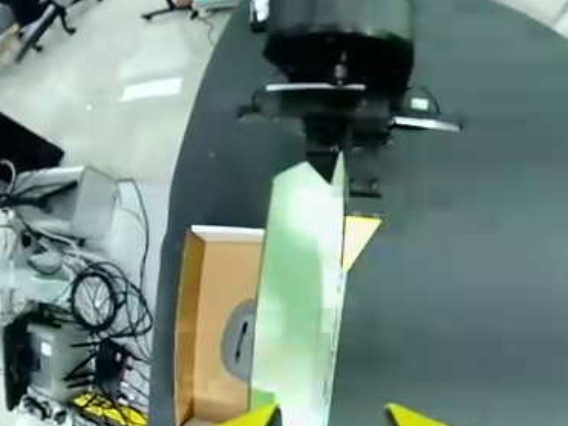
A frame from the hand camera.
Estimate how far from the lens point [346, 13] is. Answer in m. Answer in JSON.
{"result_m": 0.11}

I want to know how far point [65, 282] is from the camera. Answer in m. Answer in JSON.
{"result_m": 0.97}

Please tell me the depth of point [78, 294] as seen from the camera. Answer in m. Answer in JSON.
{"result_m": 0.99}

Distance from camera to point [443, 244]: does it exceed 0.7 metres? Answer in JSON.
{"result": false}

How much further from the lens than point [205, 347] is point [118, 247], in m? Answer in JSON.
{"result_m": 0.74}

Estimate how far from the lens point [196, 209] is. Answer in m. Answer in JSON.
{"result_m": 0.34}

